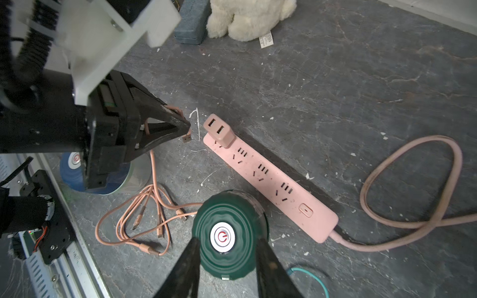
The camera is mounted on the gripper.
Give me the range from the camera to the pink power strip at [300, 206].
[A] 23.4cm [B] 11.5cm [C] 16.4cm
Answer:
A
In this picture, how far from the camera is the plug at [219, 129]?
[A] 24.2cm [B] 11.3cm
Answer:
A
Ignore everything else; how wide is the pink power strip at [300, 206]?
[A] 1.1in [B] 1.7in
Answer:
B
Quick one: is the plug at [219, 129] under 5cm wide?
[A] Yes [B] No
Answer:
A
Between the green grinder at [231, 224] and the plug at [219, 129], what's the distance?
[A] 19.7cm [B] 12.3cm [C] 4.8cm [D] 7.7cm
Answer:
B
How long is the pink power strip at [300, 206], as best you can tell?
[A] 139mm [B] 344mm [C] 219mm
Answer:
C
